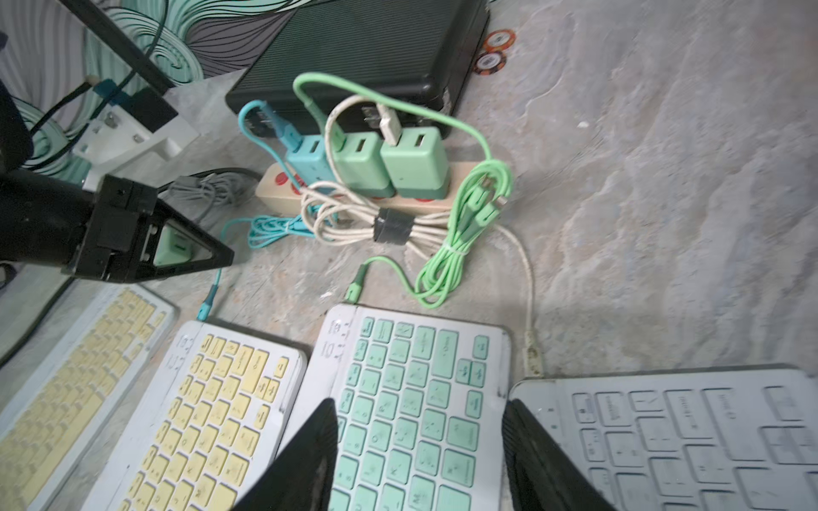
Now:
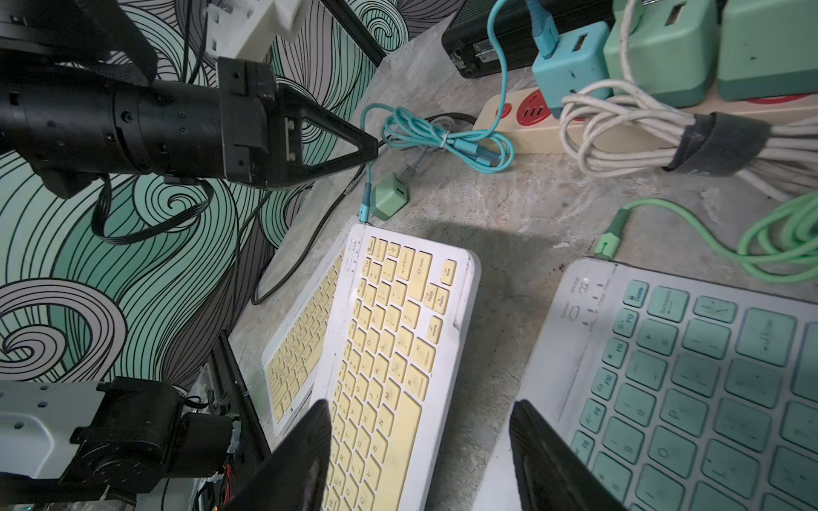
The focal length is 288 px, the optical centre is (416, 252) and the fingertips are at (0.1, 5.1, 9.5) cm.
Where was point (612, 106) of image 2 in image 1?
[329, 199]
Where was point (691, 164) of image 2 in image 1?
[382, 238]
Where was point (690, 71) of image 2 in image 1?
[377, 179]
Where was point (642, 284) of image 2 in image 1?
[370, 319]
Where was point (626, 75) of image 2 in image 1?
[337, 179]
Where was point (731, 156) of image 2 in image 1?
[399, 234]
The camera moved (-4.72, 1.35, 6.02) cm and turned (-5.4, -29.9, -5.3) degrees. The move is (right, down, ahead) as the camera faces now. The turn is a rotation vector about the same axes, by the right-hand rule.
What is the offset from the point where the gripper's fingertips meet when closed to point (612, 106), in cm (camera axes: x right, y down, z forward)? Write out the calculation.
Match in image 1: (329, 199)
Lens distortion: small
With the camera's turn undone = (329, 199) rotated by (5.4, 29.9, 5.3) degrees = (489, 170)
Parallax in x = 489 − 612 = -123 px
Pixels from centre = 489 − 416 = 73 px
Depth = (focal length × move right − pixels from centre × move ahead) / parallax = (288 × (-4.72) − 73 × 6.02) / (-123) = (-1359.36 − 439.46) / (-123) = -1798.82 / (-123) = 14.6 cm
Right of the camera ≈ 10.0 cm
Down from the camera ≈ -7.0 cm
From the fingertips = (right, down, depth) − fingertips = (10.0, -7.0, 14.6) − (0.1, 5.1, 9.5) = (9.9, -12.1, 5.1) cm
Between the fingers? no
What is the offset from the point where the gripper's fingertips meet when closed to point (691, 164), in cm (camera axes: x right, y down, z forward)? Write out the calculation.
Match in image 1: (382, 238)
Lens distortion: small
With the camera's turn undone = (382, 238) rotated by (5.4, 29.9, 5.3) degrees = (543, 212)
Parallax in x = 543 − 691 = -148 px
Pixels from centre = 543 − 416 = 127 px
Depth = (focal length × move right − pixels from centre × move ahead) / parallax = (288 × (-4.72) − 127 × 6.02) / (-148) = (-1359.36 − 764.54) / (-148) = -2123.9 / (-148) = 14.4 cm
Right of the camera ≈ 13.8 cm
Down from the camera ≈ -4.1 cm
From the fingertips = (right, down, depth) − fingertips = (13.8, -4.1, 14.4) − (0.1, 5.1, 9.5) = (13.7, -9.2, 4.9) cm
Between the fingers? no
